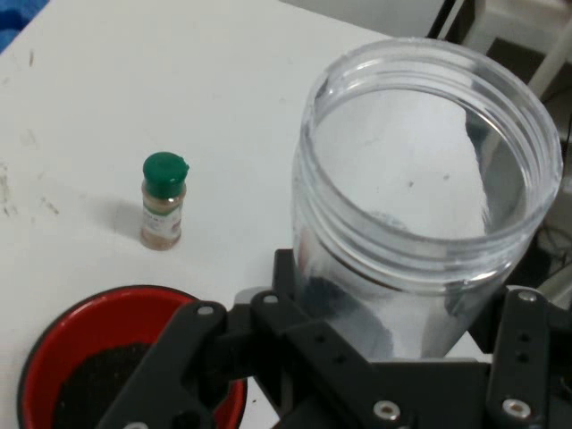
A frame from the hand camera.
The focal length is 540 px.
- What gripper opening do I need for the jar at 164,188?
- 3.3 cm
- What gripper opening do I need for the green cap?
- 3.4 cm
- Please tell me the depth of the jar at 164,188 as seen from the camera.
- 45.3 cm
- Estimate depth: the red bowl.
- 43.3 cm
